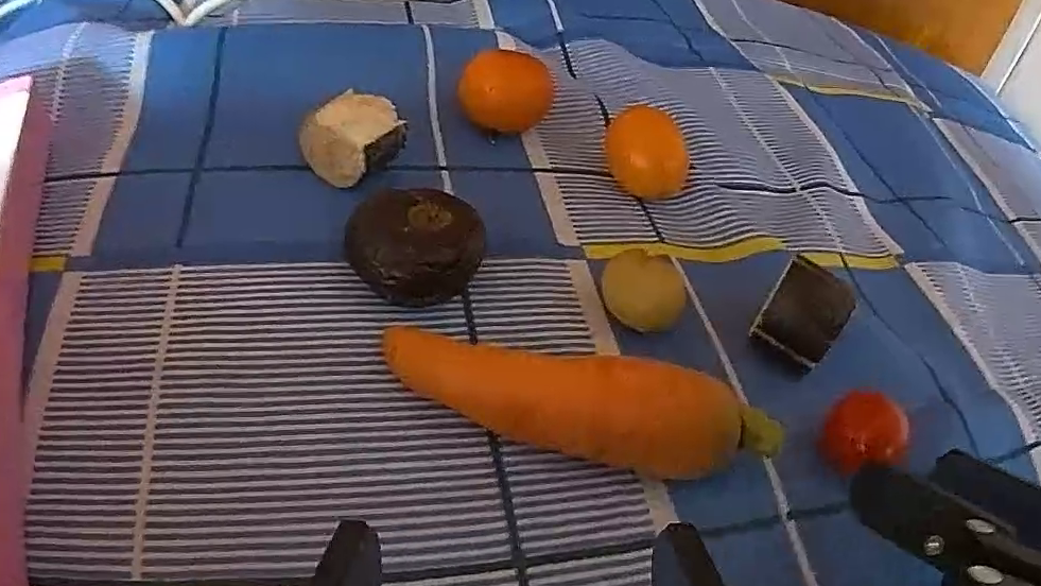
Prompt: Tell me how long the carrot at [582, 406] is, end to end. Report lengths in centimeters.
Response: 11.3cm

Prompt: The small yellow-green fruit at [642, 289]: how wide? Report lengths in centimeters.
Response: 2.9cm

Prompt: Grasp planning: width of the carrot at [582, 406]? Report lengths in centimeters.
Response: 2.7cm

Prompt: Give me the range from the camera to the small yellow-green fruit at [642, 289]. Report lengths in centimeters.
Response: 20.1cm

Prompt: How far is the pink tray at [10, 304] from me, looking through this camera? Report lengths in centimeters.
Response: 14.6cm

